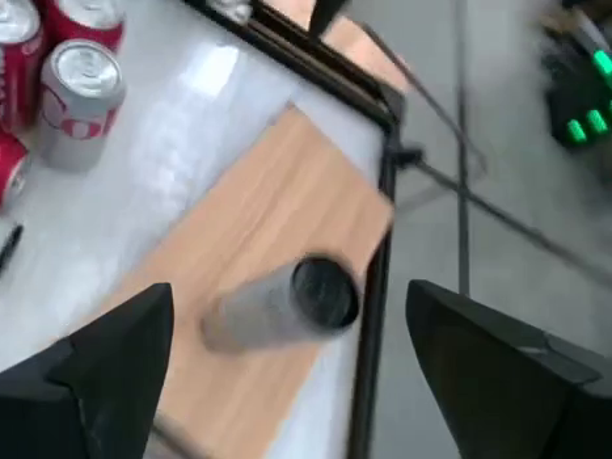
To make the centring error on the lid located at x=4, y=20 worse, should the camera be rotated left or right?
right

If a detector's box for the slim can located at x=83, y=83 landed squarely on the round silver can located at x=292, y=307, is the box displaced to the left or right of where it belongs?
right

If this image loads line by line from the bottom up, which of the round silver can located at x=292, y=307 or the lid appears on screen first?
the round silver can

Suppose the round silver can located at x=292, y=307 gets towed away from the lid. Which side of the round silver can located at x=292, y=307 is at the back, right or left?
left

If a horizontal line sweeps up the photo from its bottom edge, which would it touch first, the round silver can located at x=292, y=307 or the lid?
the round silver can

